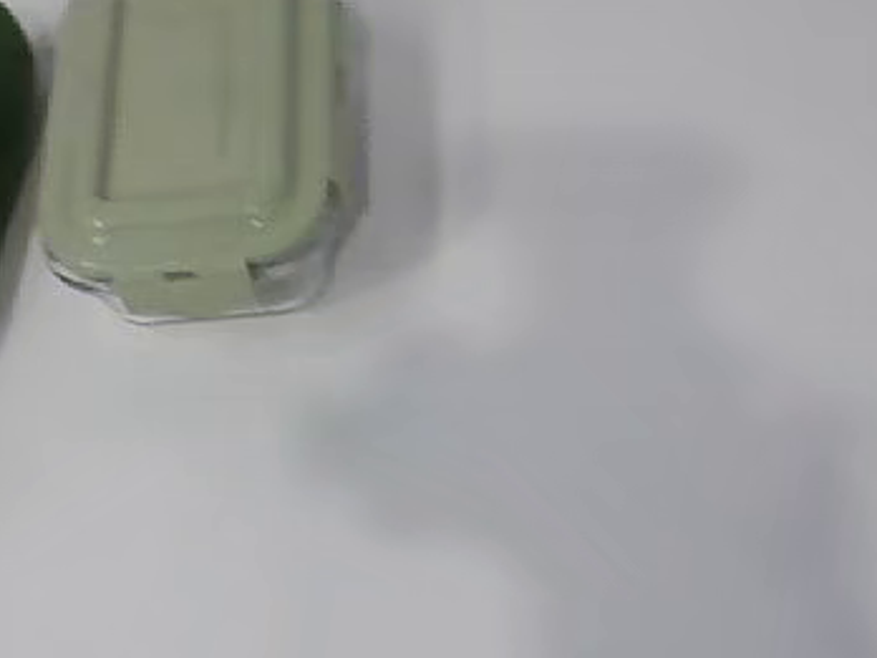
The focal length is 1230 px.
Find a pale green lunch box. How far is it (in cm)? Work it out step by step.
Position in the image: (202, 129)
Edge pixels: (46, 138), (354, 138)
Size in the image = 354 − 46 = 308 px
Actual size ≈ 10.6 cm
Depth = focal length × actual size / size in the image = 1230 × 10.6 / 308 = 42.3 cm
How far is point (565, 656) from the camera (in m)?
0.381
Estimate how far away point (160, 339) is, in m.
0.458
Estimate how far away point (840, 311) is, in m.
0.411
